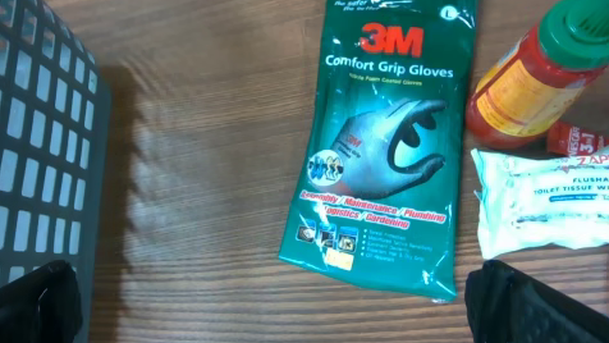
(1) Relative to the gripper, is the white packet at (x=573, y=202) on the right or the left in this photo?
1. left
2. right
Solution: 2
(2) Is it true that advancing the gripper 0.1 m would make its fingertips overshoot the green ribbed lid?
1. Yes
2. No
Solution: 2
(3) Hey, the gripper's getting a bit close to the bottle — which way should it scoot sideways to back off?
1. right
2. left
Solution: 2
